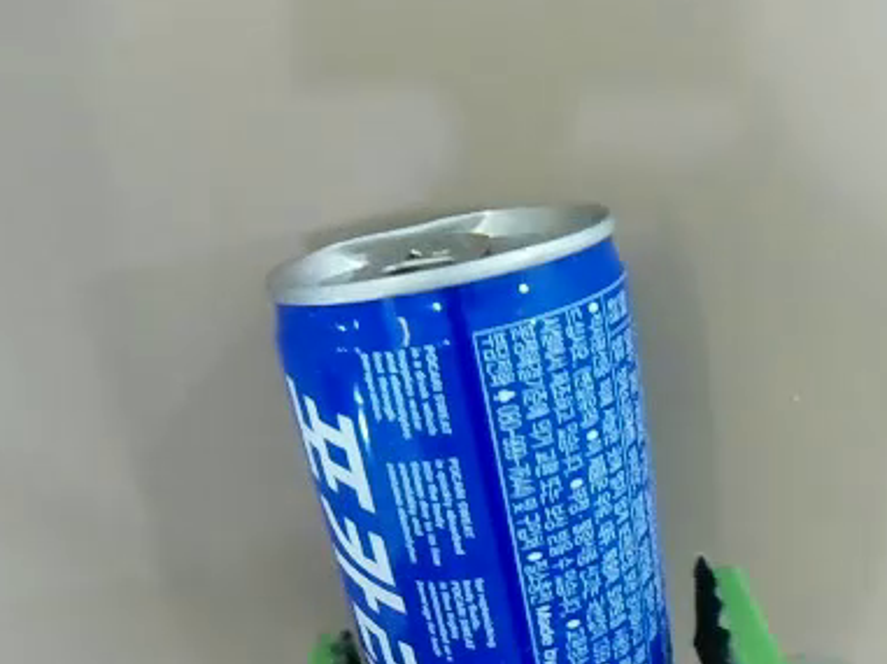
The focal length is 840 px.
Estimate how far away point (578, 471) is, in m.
0.110
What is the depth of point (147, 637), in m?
0.173
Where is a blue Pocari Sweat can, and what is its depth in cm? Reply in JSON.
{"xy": [457, 350], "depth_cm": 10.1}
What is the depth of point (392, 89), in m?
0.139
